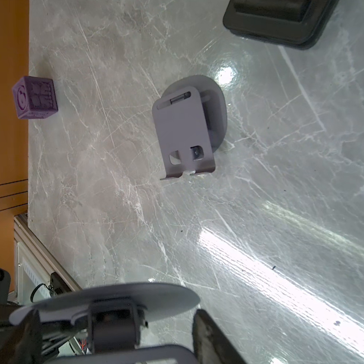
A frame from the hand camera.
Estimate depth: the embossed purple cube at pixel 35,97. ~37.7 cm
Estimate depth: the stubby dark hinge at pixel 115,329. ~8.9 cm
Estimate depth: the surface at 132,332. ~9.1 cm
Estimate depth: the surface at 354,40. ~21.4 cm
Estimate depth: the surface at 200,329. ~7.9 cm
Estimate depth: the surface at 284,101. ~24.0 cm
